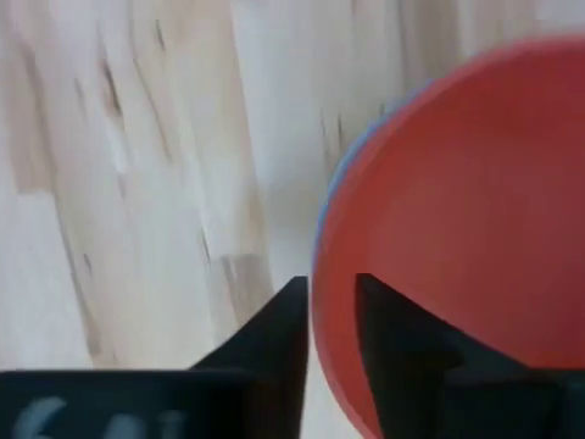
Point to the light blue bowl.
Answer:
[344,160]

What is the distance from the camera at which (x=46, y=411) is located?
36 millimetres

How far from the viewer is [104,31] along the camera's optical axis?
0.237 m

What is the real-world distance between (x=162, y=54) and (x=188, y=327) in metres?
0.172

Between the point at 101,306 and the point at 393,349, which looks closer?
the point at 393,349

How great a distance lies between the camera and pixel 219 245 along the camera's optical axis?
0.251 meters

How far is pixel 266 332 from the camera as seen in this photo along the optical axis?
71 mm

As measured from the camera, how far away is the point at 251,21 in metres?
0.233

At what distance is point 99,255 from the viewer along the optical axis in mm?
255

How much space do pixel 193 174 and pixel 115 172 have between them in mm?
50

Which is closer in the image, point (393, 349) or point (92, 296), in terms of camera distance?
point (393, 349)

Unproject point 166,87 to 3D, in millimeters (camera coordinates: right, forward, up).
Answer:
(-77, 240, 80)

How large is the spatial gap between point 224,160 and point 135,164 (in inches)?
2.22

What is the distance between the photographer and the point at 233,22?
0.766ft

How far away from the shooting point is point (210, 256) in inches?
9.93

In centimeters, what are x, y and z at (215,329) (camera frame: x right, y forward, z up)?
(-5.1, 25.8, -7.2)

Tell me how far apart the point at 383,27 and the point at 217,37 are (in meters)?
0.098

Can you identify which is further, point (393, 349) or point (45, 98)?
point (45, 98)
